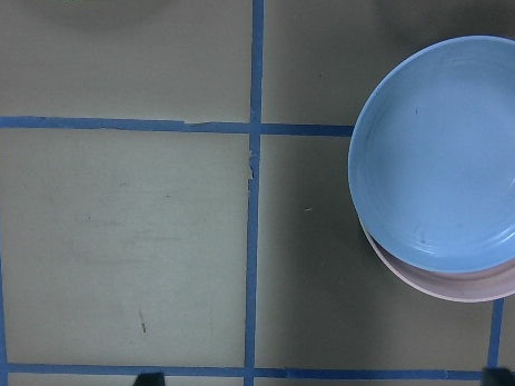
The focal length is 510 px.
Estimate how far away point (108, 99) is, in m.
0.470
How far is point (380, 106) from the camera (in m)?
0.439
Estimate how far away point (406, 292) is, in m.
0.508
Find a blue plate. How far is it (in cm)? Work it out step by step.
Location: (468, 141)
Endpoints: (466, 37), (466, 271)
Apparent size = 271 - 37 = 234 px
Real size ~ 20.4 cm
Distance from the camera = focal length * real size / apparent size = 510 * 20.4 / 234 = 44.5 cm
